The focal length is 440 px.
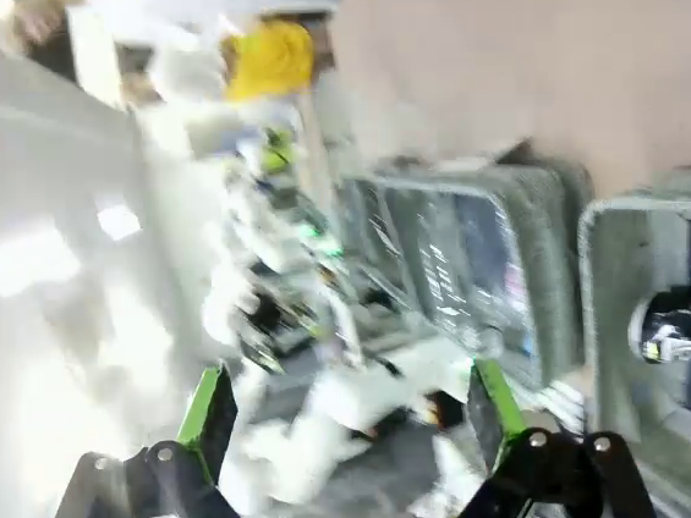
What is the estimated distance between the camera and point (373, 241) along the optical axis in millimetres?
915

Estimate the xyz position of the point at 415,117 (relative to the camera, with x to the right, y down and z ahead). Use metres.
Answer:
(0.112, -0.226, 0.679)

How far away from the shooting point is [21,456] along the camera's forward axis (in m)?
1.664

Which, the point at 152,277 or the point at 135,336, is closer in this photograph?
the point at 135,336

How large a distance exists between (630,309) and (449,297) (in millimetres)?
371

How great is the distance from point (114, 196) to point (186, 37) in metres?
3.475

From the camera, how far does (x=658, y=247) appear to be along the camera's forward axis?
0.274 m

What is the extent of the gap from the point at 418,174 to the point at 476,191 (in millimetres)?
137

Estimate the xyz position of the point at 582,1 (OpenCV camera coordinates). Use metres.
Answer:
(0.194, -0.209, 0.279)

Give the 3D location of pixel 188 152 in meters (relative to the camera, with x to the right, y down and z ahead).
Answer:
(-1.940, -1.328, 5.146)

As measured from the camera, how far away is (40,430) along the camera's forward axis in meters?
1.905

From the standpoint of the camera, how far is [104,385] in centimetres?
275.9

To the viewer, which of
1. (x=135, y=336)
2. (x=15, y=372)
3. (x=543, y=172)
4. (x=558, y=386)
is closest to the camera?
(x=543, y=172)

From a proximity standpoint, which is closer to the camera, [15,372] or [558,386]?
[558,386]

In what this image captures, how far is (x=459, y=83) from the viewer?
516 mm

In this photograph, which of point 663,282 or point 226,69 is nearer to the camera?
point 663,282

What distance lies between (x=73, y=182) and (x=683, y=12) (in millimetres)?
3963

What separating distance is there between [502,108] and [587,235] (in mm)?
238

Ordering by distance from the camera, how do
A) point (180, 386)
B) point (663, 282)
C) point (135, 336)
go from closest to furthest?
point (663, 282) → point (135, 336) → point (180, 386)

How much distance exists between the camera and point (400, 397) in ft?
3.151

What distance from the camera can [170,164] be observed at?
514.0cm

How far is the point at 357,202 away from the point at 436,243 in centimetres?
29.7

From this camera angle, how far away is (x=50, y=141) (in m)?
2.935
